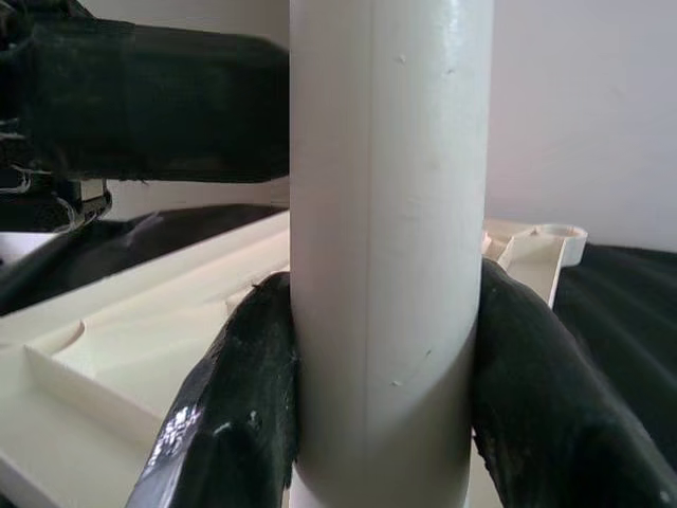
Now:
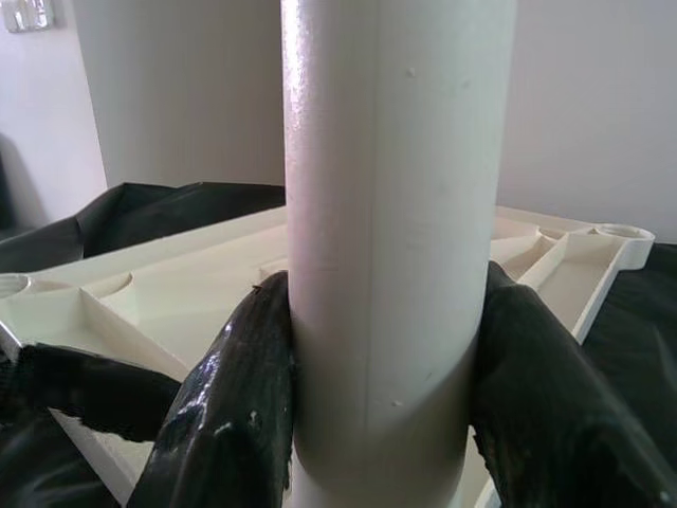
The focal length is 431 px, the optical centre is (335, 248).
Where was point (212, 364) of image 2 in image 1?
on the gripper
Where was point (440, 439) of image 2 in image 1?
on the gripper
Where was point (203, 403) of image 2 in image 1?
on the gripper
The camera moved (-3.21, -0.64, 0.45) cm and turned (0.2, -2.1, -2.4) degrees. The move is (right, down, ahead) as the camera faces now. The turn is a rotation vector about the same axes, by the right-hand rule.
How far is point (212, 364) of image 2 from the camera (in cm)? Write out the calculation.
In image 1: it moves with the camera, so can't triangulate
Depth by eye ≈ 6.3 cm
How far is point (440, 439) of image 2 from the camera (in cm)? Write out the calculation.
In image 1: it moves with the camera, so can't triangulate
Depth by eye ≈ 7.2 cm
